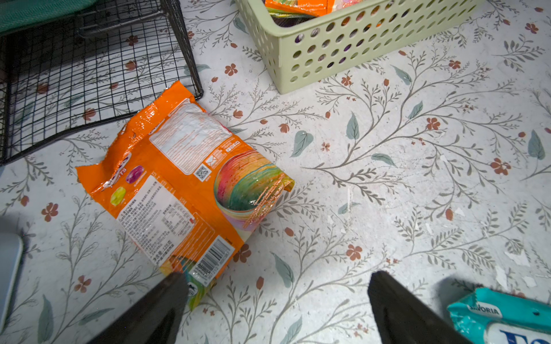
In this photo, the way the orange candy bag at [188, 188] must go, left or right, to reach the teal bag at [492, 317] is right.
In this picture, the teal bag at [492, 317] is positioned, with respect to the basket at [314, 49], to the right.
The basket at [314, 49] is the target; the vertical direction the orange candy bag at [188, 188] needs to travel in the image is up.
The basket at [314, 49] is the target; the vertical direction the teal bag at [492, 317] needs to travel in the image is up.
